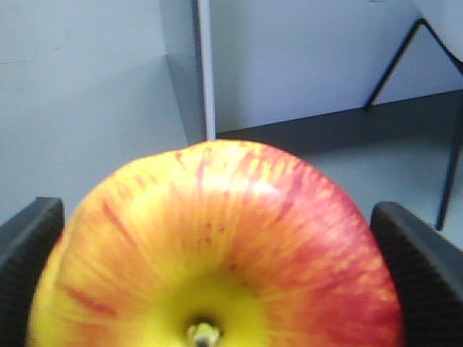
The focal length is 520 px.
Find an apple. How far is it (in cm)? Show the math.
Position in the image: (215, 261)
Edges: (48, 259), (382, 259)
Size in the image = 382 - 48 = 334 px
True size ≈ 6.2 cm
Depth = focal length * true size / size in the image = 520 * 6.2 / 334 = 9.7 cm
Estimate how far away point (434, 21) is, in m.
1.32
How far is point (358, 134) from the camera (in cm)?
175.3
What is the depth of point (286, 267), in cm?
9.2
